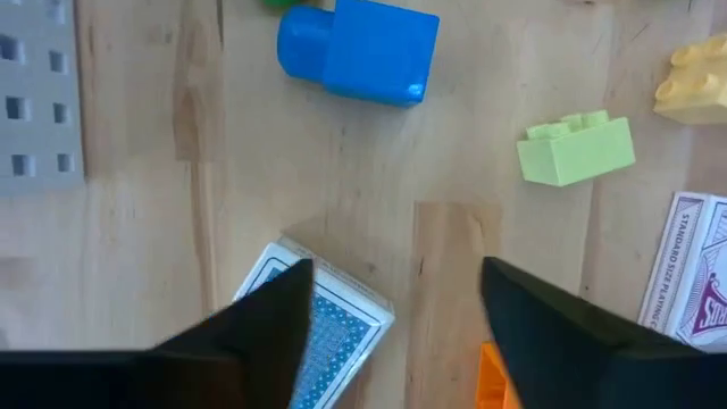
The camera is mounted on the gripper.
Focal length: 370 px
The TCP reaches the green brick at [576, 148] after a tool-frame translation of 7.1 cm to the right, 2.9 cm up and 4.5 cm forward.
The TCP reaches the blue-patterned card pack after a tool-frame translation of 2.3 cm to the left, 4.7 cm down and 3.3 cm forward.
The TCP reaches the blue brick at [361, 51] after a tool-frame translation of 1.2 cm to the left, 6.3 cm up and 4.8 cm forward.
